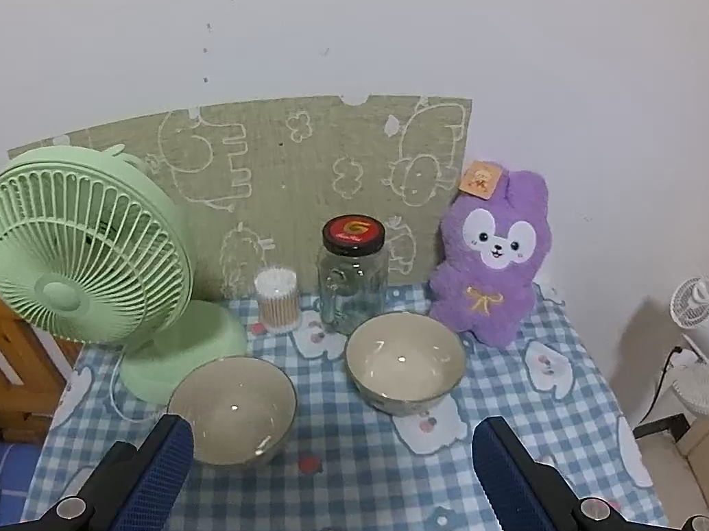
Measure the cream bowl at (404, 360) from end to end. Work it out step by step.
Actual size ~ 11.6 cm
Edges: (367, 321), (440, 399)
Size in pixels = sqrt((440 - 367)**2 + (399 - 321)**2) = 107 px
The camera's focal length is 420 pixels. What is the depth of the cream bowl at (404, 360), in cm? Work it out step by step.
Distance from the camera = focal length * actual size / size in pixels = 420 * 11.6 / 107 = 45.5 cm
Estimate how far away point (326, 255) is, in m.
0.48
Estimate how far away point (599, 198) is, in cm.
52.0
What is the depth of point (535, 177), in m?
0.45
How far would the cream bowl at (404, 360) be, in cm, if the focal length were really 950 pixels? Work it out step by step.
Distance from the camera = focal length * actual size / size in pixels = 950 * 11.6 / 107 = 103.0 cm
